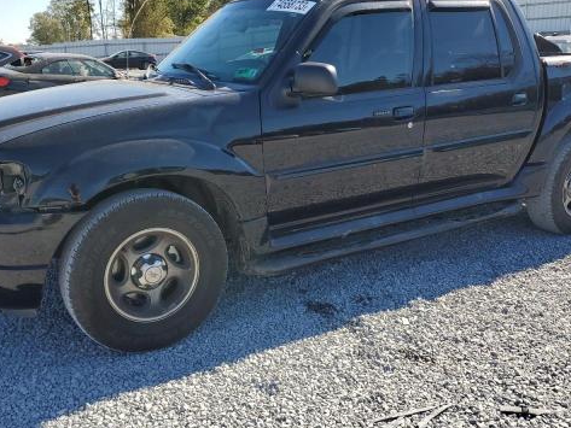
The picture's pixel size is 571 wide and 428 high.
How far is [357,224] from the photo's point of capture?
366cm

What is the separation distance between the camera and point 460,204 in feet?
13.5

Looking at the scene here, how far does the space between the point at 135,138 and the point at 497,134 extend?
263 centimetres

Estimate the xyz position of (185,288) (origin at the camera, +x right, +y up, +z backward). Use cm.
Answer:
(-54, -40, -312)

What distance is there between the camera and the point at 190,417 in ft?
8.33

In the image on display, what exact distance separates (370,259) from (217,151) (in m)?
1.74

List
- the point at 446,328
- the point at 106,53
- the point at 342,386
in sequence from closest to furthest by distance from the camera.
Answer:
the point at 342,386, the point at 446,328, the point at 106,53

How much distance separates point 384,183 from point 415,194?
1.05 ft

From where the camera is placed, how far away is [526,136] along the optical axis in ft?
14.2

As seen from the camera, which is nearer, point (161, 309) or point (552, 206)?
point (161, 309)

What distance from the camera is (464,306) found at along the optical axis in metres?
3.56

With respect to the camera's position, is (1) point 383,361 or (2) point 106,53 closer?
(1) point 383,361

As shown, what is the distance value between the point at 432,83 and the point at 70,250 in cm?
249

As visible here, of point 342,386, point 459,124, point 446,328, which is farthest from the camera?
point 459,124

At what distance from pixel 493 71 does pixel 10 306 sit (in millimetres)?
3442

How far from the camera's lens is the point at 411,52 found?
3.73 metres

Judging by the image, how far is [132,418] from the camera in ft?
8.31

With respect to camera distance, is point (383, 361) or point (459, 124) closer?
point (383, 361)

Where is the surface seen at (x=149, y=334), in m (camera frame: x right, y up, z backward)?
(-0.71, -0.63, -3.03)

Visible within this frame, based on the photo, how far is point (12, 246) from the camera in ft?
8.87

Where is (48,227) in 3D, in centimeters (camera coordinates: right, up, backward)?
(-112, -6, -272)

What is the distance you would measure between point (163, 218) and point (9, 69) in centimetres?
1030

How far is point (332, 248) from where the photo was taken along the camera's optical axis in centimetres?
355
